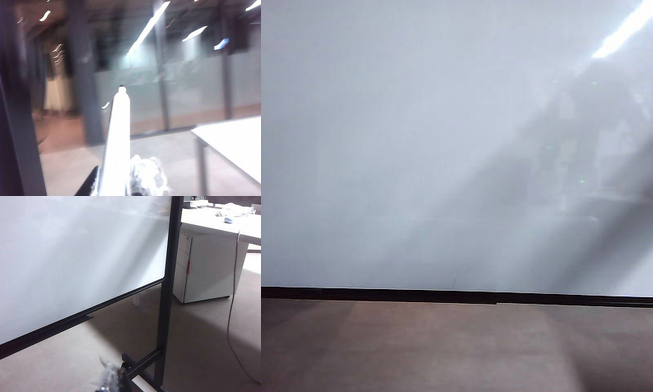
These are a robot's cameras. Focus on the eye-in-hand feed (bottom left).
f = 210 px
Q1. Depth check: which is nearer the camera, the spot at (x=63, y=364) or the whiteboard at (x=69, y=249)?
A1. The whiteboard at (x=69, y=249).

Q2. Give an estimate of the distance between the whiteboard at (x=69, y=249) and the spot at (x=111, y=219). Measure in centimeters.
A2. 12.3 centimetres.

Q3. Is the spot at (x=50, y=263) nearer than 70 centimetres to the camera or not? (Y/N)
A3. Y.

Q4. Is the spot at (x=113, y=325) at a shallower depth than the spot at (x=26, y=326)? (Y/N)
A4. N.

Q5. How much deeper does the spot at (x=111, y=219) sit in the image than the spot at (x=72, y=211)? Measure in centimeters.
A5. 6.6 centimetres.

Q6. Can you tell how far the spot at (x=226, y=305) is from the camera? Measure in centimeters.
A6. 179.3 centimetres.

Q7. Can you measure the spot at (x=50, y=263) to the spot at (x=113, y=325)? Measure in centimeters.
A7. 120.9 centimetres.

